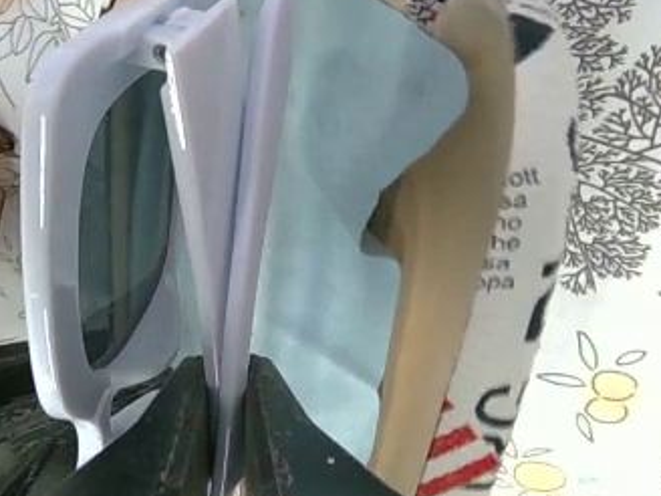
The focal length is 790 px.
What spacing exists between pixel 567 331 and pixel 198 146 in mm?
110

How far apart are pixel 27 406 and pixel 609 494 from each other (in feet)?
0.483

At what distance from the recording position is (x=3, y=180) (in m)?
0.212

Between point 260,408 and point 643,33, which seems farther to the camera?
point 643,33

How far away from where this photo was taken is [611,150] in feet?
0.534

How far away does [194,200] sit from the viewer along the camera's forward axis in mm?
111

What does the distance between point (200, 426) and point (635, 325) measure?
107 mm

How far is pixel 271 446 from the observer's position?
0.098 meters

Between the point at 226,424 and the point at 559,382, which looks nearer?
the point at 226,424

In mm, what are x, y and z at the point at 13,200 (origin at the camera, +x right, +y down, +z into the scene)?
(-91, -14, 217)

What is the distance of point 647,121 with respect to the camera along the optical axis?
0.518ft

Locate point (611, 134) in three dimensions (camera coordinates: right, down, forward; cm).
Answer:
(5.4, -2.2, 16.1)

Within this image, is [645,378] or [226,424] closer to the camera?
[226,424]

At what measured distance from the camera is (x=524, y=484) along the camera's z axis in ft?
0.705

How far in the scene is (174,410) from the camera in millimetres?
110

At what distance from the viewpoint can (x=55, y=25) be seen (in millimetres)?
184

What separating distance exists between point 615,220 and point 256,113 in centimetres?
8.5

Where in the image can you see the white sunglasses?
(93,188)
